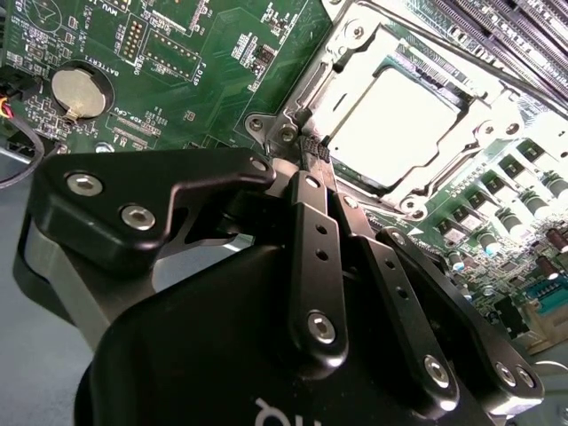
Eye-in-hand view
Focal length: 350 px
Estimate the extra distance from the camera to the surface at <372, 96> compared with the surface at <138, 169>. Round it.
2 in
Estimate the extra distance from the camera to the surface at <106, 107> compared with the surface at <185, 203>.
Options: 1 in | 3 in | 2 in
2 in
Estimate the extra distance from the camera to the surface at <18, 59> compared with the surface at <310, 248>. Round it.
2 in
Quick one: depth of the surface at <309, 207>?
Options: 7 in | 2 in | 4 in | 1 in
4 in
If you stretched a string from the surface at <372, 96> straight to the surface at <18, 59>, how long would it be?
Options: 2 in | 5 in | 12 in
5 in
